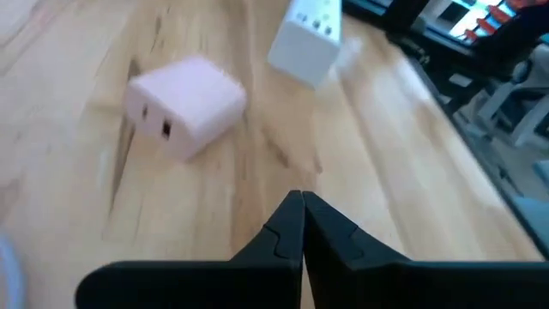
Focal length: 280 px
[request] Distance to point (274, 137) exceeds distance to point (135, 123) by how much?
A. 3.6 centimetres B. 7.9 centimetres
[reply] A
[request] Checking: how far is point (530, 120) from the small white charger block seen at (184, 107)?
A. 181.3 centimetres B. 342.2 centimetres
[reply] A
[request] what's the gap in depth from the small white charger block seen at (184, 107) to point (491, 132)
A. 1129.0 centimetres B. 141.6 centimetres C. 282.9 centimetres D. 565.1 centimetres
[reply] B
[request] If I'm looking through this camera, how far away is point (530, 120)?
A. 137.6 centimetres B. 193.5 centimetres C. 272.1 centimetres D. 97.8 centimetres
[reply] A
